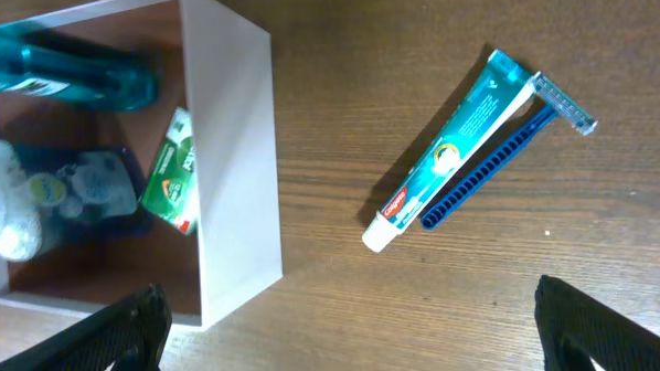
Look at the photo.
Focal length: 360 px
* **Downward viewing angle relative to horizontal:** 69 deg
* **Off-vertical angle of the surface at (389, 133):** 90 deg
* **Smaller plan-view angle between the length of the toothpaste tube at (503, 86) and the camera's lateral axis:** 49 deg
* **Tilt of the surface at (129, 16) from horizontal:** 88 deg
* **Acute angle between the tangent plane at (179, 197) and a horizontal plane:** 5 deg
